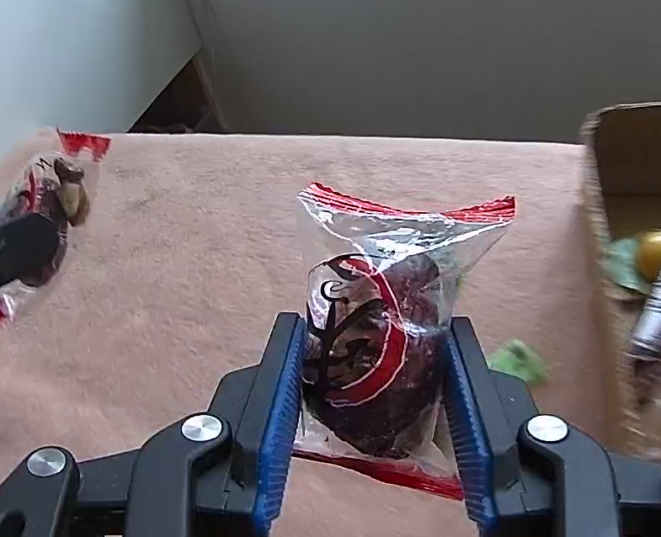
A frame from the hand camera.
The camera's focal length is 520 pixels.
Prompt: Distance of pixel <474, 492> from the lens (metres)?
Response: Close to 0.076 metres.

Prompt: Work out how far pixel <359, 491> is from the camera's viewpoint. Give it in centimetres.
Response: 21.6 centimetres or so.

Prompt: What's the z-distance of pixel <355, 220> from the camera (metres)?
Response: Estimated at 0.136 metres.

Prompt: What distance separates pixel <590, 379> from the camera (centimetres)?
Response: Its depth is about 22.0 centimetres.

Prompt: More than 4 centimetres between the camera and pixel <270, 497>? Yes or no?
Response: yes

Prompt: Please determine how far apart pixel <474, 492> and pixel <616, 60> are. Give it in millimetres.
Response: Roughly 772 millimetres.

